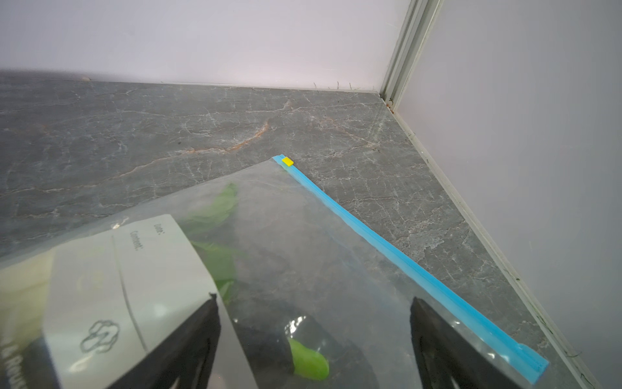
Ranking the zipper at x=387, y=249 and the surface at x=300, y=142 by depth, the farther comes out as the surface at x=300, y=142.
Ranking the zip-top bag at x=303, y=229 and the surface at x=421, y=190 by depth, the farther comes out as the surface at x=421, y=190.
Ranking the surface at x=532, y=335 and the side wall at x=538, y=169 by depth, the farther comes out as the side wall at x=538, y=169.
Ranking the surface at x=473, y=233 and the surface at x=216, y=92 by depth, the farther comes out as the surface at x=216, y=92.
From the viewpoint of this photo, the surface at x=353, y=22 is 0.371 meters away.
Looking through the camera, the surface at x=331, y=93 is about 0.396 meters away.
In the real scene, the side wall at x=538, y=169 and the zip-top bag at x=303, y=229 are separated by 0.243 meters, point to point.
